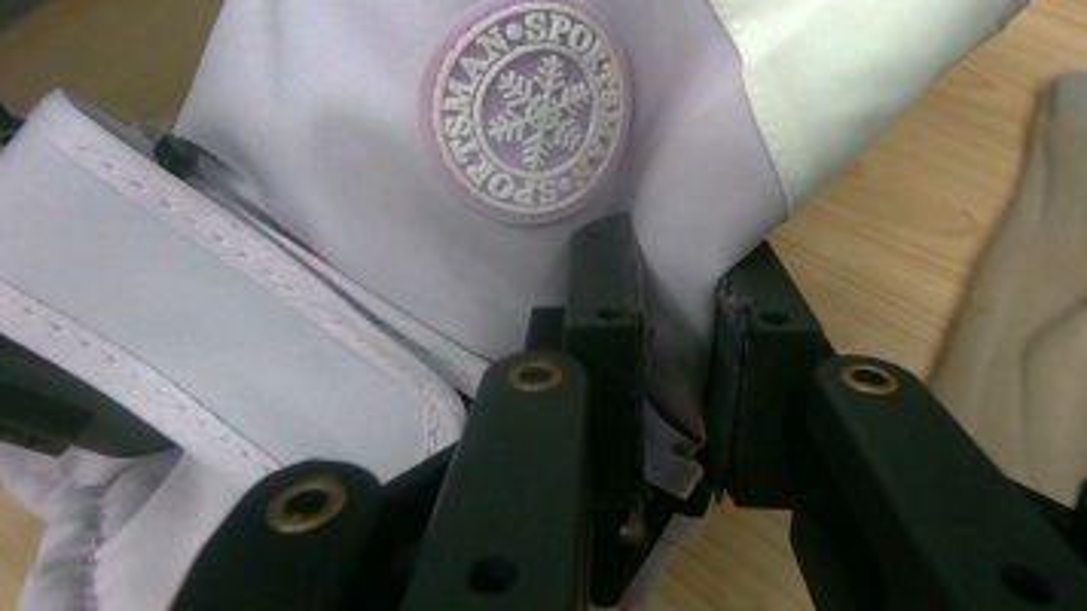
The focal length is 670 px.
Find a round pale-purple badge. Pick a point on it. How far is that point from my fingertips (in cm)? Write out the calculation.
Where the fingertips would meet: pixel (650, 282), depth ≈ 11.2 cm
Round pale-purple badge: pixel (529, 80), depth ≈ 8.4 cm
Ahead = object depth − fingertip depth = 8.4 − 11.2 = -2.8 cm
Right of the fingertips ≈ -1.7 cm
Down from the fingertips ≈ -2.7 cm
Total distance = √(ahead² + right² + down²) = √((-2.8)² + (-1.7)² + (-2.7)²) = 4.2 cm
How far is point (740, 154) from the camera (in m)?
0.083
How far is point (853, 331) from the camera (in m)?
0.207
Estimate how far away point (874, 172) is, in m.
0.235
